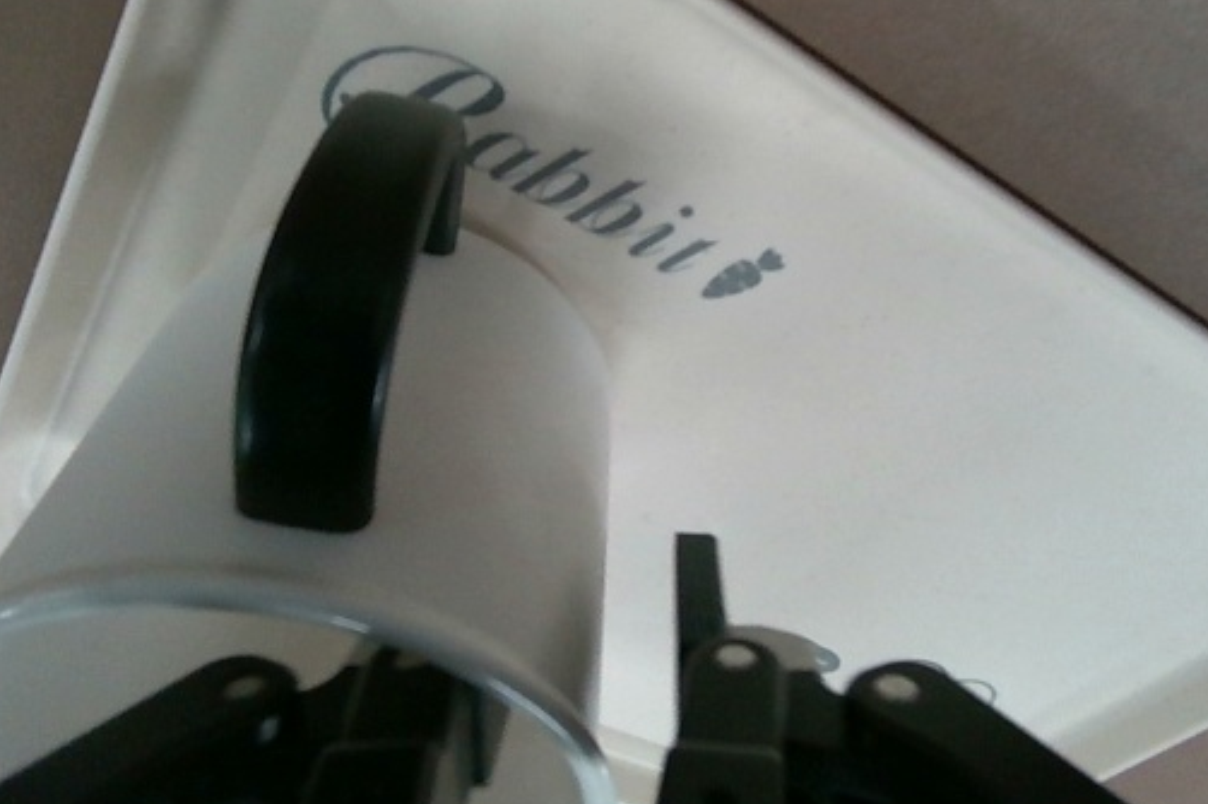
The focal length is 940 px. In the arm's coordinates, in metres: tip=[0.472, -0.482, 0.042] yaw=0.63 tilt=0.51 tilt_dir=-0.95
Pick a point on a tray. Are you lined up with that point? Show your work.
Tray: pixel (961, 451)
Where the gripper would land: (596, 620)
Offset right in the image ≈ 0.077 m
Offset up in the image ≈ -0.006 m, ignoring height (the point only appears above the landing spot because of the viewpoint)
Image right, in the arm's axes = (cos(yaw), sin(yaw)) = (cos(0.63), sin(0.63)) = (0.808, 0.589)
Image up, in the arm's axes = (-sin(yaw), cos(yaw)) = (-0.589, 0.808)
Move = offset right × image right + offset up × image up = 0.077 × (0.808, 0.589) + (-0.006) × (-0.589, 0.808) = (0.066, 0.041) m
Target = tip + move = (0.472, -0.482) + (0.066, 0.041) = (0.538, -0.441) m
Length of the move = √(0.066² + 0.041²) = 0.078 m
Lined up (within 0.02 m)? 0.078 ≥ 0.02, so no
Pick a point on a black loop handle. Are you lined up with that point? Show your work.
Black loop handle: pixel (376, 191)
Where the gripper would land: (596, 620)
Offset right in the image ≈ -0.019 m
Offset up in the image ≈ 0.094 m
Image right, in the arm's axes = (cos(yaw), sin(yaw)) = (cos(0.63), sin(0.63)) = (0.808, 0.589)
Image up, in the arm's axes = (-sin(yaw), cos(yaw)) = (-0.589, 0.808)
Move = offset right × image right + offset up × image up = -0.019 × (0.808, 0.589) + 0.094 × (-0.589, 0.808) = (-0.071, 0.065) m
Target = tip + move = (0.472, -0.482) + (-0.071, 0.065) = (0.401, -0.417) m
Length of the move = √((-0.071)² + 0.065²) = 0.096 m
Lined up (within 0.02 m)? 0.096 ≥ 0.02, so no
